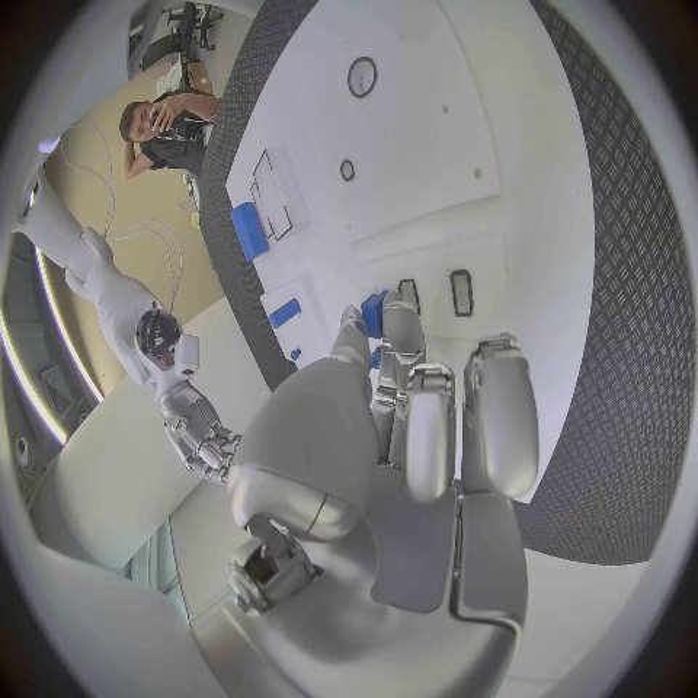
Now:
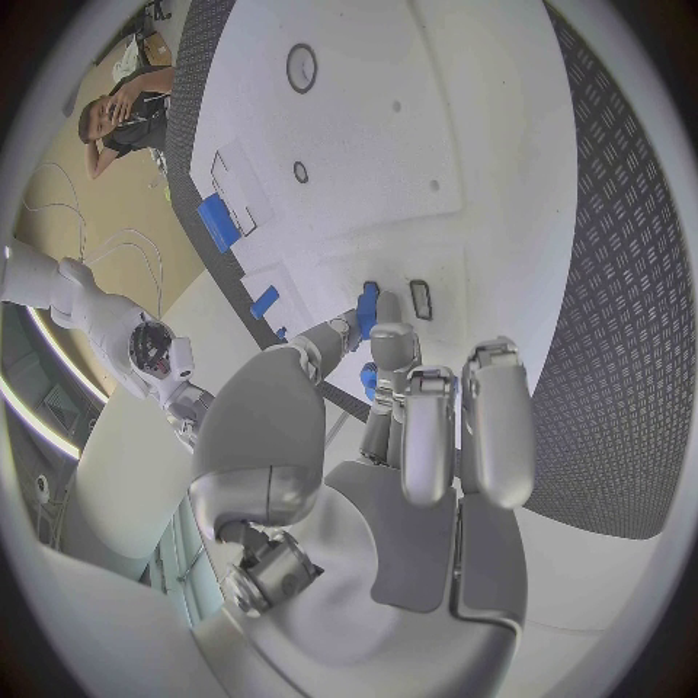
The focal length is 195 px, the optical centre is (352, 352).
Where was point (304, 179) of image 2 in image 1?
[350, 176]
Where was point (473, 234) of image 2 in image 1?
[510, 220]
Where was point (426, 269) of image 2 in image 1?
[469, 257]
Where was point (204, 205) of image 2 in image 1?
[237, 211]
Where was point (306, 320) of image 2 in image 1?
[324, 337]
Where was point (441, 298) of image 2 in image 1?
[481, 290]
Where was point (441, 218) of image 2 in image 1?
[481, 207]
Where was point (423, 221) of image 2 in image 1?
[465, 211]
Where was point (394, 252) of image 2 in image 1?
[435, 245]
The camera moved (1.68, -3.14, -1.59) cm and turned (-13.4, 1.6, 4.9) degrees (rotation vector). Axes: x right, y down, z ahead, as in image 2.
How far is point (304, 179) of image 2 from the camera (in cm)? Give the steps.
Same point in image 1: (350, 176)
Lens distortion: too large to triangulate
Depth by eye ~ 10.4 cm
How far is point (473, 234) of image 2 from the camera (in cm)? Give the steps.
Same point in image 1: (510, 220)
Lens distortion: too large to triangulate
Depth by eye ~ 7.4 cm
